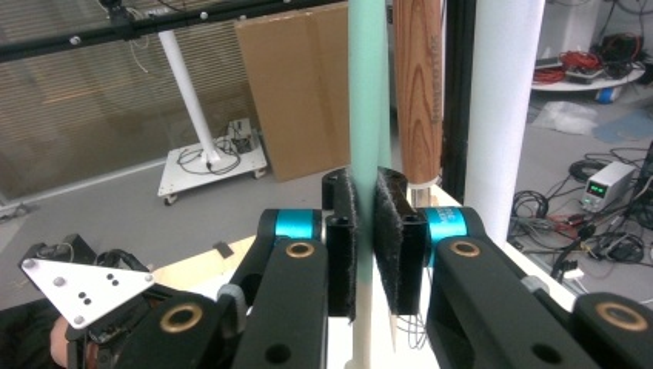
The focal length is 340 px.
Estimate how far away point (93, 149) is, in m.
2.350
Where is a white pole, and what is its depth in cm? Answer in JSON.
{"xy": [509, 19], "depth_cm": 10.0}
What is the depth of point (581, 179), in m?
1.622
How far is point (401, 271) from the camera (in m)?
0.080
